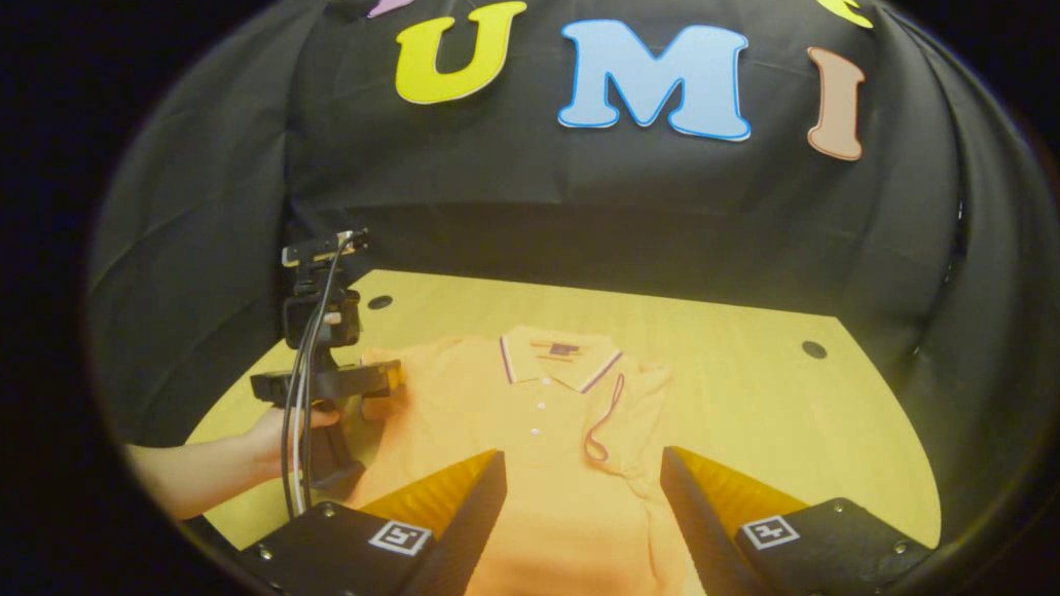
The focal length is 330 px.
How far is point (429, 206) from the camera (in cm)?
62.2
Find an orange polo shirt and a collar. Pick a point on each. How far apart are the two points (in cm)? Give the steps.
Orange polo shirt: at (549, 553), depth ≈ 21.7 cm
Collar: at (544, 352), depth ≈ 46.0 cm
Offset across the image ≈ 18.1 cm
Depth offset = 46.0 - 21.7 = 24.3 cm
Straight-line distance = √(offset across the image² + depth offset²) = √(18.1² + 24.3²) = 30.3 cm
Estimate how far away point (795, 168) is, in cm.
48.1
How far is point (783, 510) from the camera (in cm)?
7.5
